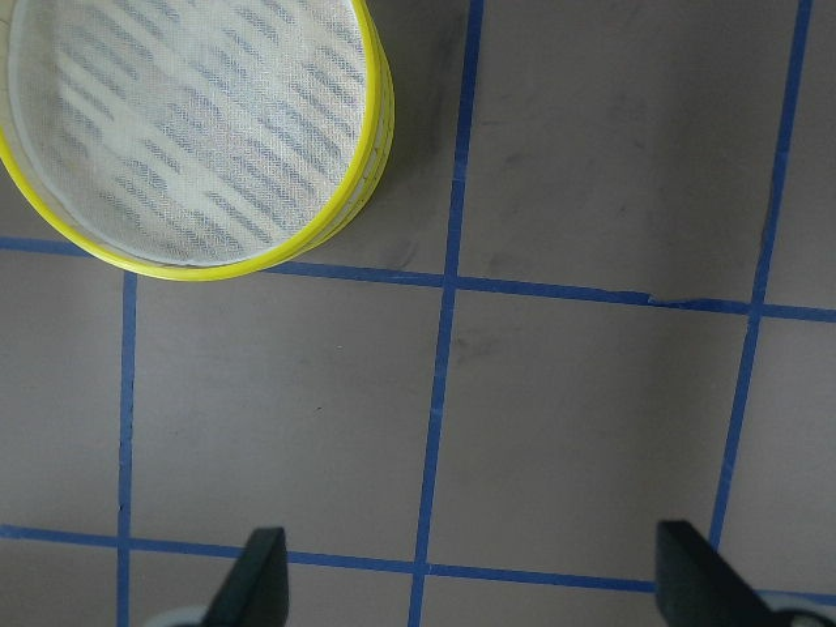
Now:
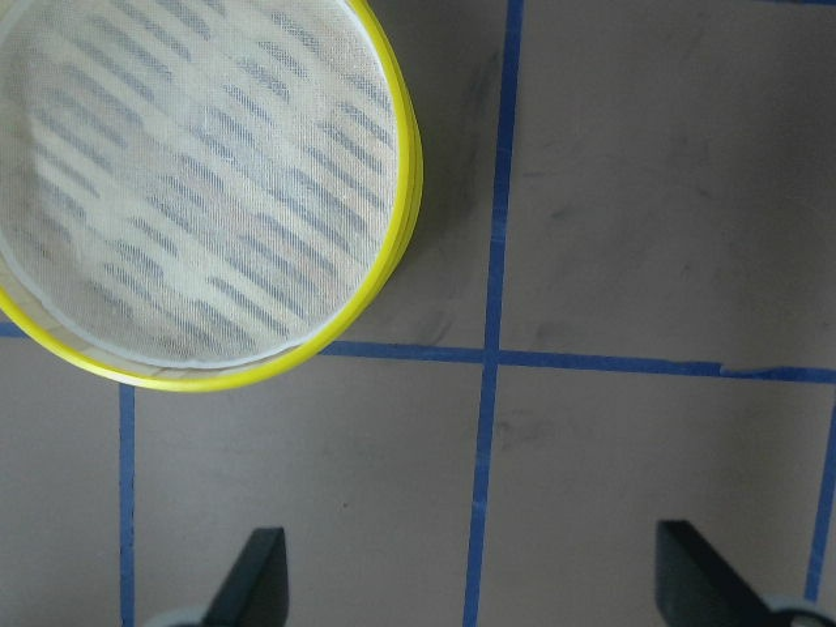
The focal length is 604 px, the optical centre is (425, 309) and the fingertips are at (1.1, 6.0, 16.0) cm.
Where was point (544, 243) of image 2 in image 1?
[499, 184]
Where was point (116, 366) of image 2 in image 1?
[126, 258]
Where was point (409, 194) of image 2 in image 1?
[374, 124]
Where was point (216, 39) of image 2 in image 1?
out of view
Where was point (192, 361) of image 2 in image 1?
[190, 260]
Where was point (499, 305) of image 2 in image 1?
[458, 236]
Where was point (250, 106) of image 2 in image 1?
[244, 46]
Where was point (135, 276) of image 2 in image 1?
[142, 188]
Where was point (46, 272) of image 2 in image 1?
[67, 181]
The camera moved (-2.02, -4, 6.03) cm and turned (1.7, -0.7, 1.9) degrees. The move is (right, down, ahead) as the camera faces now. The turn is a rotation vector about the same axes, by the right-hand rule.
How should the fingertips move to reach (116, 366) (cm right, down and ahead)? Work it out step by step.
Match in image 1: (126, 258)
Lens distortion: small
With the camera's turn undone = (126, 258) rotated by (-1.7, 0.7, -1.9) degrees = (134, 286)
Parallax in y = 286 - 366 = -80 px
Pixels from centre = 286 - 309 = -23 px
Depth = (focal length * move down - pixels from centre * move ahead) / parallax = (604 * (-4) - (-23) * 6.03) / (-80) = (-2416 - (-138.69)) / (-80) = -2277.31 / (-80) = 28.5 cm
Right of the camera = (x - centre x) * depth / focal length = (116 - 425) * 28.5 / 604 = -14.6 cm
Down from the camera = (y - centre y) * depth / focal length = (366 - 309) * 28.5 / 604 = 2.7 cm
From the fingertips = (right, down, depth) - fingertips = (-14.6, 2.7, 28.5) - (1.1, 6.0, 16.0) = (-15.7, -3.3, 12.5) cm
Would the fingertips close on that exact spot? no
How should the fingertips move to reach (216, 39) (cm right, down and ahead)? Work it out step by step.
Match in image 1: out of view, so can't triangulate
Depth ~ 29.7 cm
Right of the camera = (x - centre x) * depth / focal length = (216 - 425) * 29.7 / 604 = -10.3 cm
Down from the camera = (y - centre y) * depth / focal length = (39 - 309) * 29.7 / 604 = -13.3 cm
From the fingertips = (right, down, depth) - fingertips = (-10.3, -13.3, 29.7) - (1.1, 6.0, 16.0) = (-11.4, -19.3, 13.7) cm
Would the fingertips close on that exact spot? no
